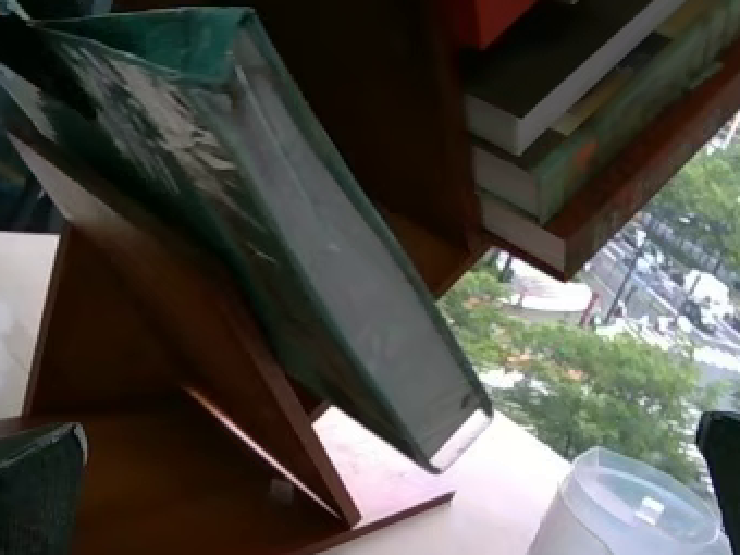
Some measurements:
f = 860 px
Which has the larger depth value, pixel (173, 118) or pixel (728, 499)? pixel (173, 118)
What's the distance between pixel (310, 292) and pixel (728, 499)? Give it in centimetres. 19.0
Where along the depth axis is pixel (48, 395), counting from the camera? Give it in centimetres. 46.4
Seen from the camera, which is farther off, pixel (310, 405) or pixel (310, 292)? pixel (310, 405)
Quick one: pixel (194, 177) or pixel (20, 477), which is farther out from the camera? pixel (194, 177)
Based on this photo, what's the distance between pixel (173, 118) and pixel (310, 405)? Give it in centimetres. 23.0
